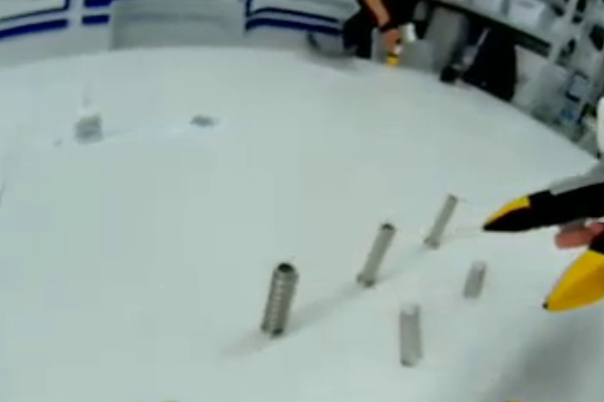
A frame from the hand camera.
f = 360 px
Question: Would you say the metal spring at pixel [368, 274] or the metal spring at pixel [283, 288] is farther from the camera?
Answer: the metal spring at pixel [368, 274]

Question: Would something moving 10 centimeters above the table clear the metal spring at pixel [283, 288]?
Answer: yes

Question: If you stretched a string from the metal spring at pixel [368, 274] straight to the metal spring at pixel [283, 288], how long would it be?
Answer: 10.3 centimeters

